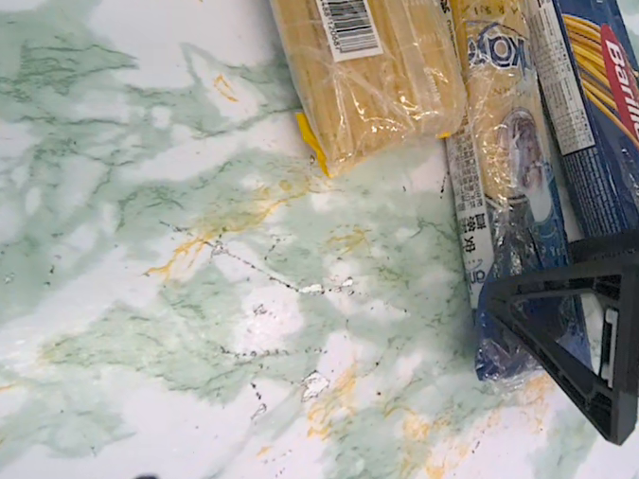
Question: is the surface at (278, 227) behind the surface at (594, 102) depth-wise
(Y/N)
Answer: N

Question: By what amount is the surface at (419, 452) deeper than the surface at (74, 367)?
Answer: It's 5.7 centimeters farther away.

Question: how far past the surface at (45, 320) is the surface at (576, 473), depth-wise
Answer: The gap is 10.0 centimeters.

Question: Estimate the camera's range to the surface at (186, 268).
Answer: That's 25.8 centimeters.

